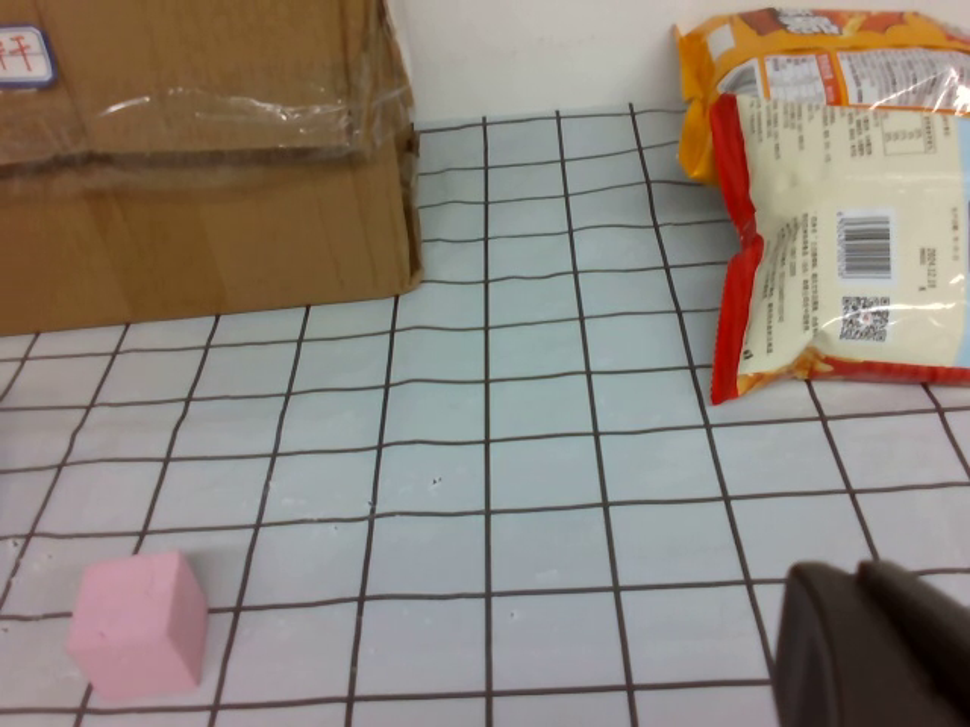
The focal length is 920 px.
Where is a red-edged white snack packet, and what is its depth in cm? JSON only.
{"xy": [846, 200], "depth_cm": 40.0}
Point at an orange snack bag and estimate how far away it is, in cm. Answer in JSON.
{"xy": [810, 56], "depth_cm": 49.2}
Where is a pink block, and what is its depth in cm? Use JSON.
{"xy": [137, 642], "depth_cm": 31.5}
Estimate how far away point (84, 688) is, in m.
0.340
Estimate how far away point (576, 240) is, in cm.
51.9
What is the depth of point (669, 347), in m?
0.451
